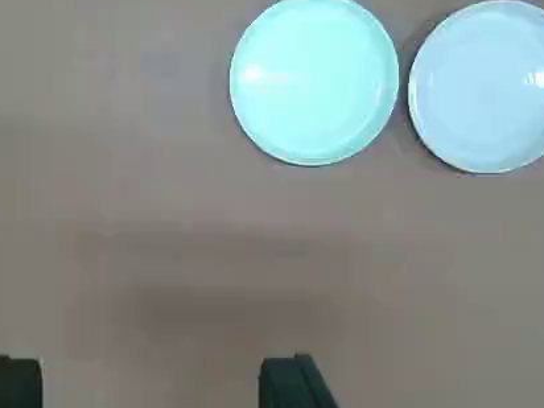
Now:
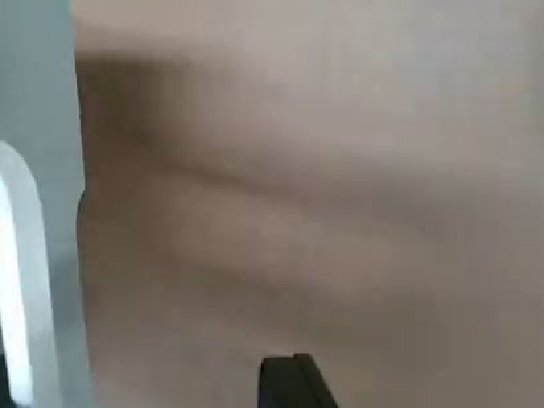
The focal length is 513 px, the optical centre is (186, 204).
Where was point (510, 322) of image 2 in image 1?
[239, 240]
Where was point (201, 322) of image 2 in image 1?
[71, 287]
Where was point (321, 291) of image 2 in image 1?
[139, 247]
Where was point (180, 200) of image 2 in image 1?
[44, 210]
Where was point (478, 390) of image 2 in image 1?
[234, 283]
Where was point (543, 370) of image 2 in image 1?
[260, 262]
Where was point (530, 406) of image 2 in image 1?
[260, 284]
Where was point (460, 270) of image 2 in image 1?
[208, 217]
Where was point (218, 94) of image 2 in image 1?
[57, 142]
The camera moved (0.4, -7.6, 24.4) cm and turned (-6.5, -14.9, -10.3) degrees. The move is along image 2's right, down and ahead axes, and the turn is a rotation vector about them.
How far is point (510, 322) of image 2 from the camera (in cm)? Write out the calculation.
Same point in image 1: (239, 240)
Lens distortion: small
Without the rotation = (239, 240) rotated by (6.5, 14.9, 10.3) degrees = (377, 204)
Parallax in x = 377 - 510 = -133 px
Pixels from centre = 377 - 186 = 191 px
Depth = (focal length · move right - pixels from centre · move ahead) / parallax = (513 · 0.4 - 191 · 24.4) / (-133) = (205.2 - 4660.4) / (-133) = -4455.2 / (-133) = 33.5 cm
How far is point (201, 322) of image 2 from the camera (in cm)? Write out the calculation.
Same point in image 1: (71, 287)
Lens distortion: small
Without the rotation = (71, 287) rotated by (6.5, 14.9, 10.3) degrees = (199, 217)
Parallax in y = 217 - 322 = -105 px
Pixels from centre = 217 - 204 = 13 px
Depth = (focal length · move down - pixels from centre · move ahead) / parallax = (513 · (-7.6) - 13 · 24.4) / (-105) = (-3898.8 - 317.2) / (-105) = -4216 / (-105) = 40.2 cm
